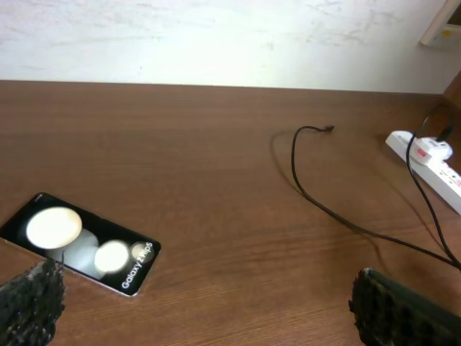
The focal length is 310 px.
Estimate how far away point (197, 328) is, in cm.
31.1
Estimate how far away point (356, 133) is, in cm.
66.3
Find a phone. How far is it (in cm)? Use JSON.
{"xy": [56, 230], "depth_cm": 35.0}
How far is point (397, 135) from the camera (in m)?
0.646
